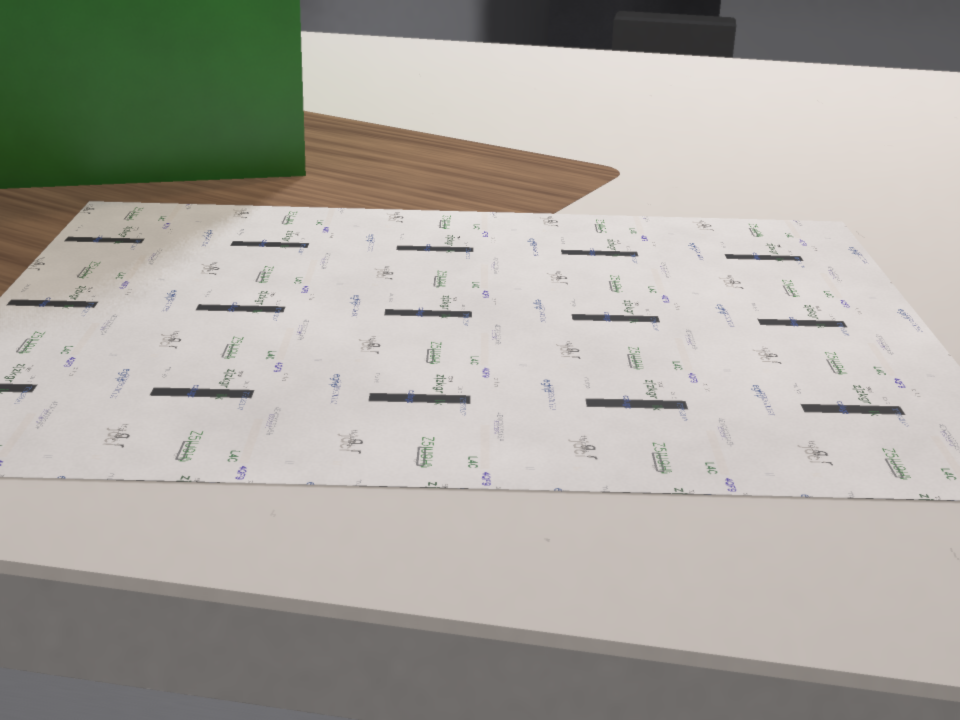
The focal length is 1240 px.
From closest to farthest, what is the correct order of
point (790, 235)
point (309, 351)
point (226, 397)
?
point (226, 397) < point (309, 351) < point (790, 235)

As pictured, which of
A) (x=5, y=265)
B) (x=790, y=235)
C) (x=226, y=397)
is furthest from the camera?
(x=790, y=235)

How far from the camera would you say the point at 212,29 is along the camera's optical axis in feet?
1.615

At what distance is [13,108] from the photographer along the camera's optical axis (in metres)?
0.487

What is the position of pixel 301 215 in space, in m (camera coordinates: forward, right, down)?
(0.479, -0.069, -0.056)

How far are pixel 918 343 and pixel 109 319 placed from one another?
251 millimetres

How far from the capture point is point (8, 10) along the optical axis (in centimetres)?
47.2

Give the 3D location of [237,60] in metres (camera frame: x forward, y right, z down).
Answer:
(0.499, -0.098, -0.121)

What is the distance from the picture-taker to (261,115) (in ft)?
1.677

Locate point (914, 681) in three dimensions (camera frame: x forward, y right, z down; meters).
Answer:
(0.239, 0.084, 0.062)

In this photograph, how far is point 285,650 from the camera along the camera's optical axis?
0.261 metres

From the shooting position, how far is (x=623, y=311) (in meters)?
0.401

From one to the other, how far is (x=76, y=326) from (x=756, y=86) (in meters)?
0.457

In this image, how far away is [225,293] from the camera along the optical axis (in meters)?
0.405

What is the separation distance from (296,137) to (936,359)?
27.5 cm

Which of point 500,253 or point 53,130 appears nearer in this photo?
point 500,253

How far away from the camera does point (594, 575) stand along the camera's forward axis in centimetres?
26.8

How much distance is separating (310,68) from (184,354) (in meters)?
0.394

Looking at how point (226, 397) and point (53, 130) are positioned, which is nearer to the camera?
point (226, 397)

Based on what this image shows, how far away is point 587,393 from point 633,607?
0.321 feet

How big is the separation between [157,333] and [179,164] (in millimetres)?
157

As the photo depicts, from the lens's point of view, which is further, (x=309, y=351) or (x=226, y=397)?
(x=309, y=351)

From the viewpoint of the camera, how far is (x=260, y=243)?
449 millimetres
